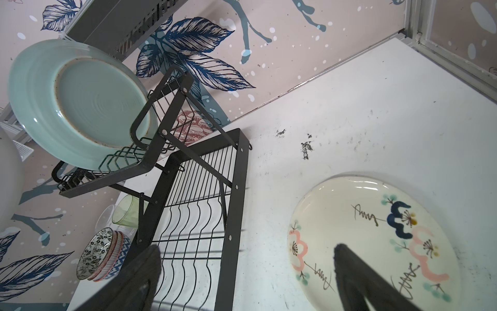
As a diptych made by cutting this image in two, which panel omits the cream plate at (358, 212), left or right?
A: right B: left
B

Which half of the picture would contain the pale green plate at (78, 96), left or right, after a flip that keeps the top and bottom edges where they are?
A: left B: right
B

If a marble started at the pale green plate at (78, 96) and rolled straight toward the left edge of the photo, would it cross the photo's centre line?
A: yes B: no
B

